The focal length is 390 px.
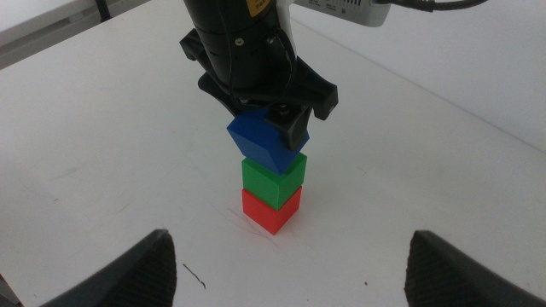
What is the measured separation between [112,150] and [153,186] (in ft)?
0.29

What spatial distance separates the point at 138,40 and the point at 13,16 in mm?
243

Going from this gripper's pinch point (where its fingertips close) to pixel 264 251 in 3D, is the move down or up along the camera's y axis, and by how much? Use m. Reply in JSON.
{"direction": "down", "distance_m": 0.086}

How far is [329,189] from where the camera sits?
515mm

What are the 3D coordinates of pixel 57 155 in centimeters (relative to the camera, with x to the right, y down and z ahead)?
(-29.6, 0.4, 53.3)

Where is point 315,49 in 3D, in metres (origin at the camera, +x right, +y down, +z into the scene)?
(0.077, -0.188, 0.706)

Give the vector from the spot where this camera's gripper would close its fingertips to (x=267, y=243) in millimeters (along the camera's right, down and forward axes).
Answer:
(-14, 77, 345)

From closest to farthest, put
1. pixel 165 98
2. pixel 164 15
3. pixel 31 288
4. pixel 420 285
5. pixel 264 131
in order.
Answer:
pixel 420 285 → pixel 264 131 → pixel 31 288 → pixel 165 98 → pixel 164 15

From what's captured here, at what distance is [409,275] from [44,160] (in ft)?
1.78

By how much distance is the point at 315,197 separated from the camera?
0.51m

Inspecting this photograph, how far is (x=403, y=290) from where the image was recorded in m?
0.43

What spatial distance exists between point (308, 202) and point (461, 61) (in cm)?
31.6

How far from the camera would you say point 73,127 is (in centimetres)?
56.6

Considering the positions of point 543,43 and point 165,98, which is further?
point 165,98

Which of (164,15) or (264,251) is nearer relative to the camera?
(264,251)

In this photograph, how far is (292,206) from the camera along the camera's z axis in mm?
461

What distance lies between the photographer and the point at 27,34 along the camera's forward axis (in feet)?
2.39

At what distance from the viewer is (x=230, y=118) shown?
587 mm

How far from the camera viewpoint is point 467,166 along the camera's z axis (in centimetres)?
54.9

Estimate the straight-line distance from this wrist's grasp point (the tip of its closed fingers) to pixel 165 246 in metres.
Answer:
0.04

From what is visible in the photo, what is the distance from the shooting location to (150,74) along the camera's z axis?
64.1 centimetres

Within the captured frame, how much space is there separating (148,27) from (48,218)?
401 mm

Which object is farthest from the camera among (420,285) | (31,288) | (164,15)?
(164,15)

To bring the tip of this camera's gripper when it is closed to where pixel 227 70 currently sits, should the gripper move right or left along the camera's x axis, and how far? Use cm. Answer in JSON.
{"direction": "left", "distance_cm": 3.8}

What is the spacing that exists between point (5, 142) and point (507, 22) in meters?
0.70

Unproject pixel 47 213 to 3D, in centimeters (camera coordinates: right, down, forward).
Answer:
(-27.9, 7.5, 47.9)
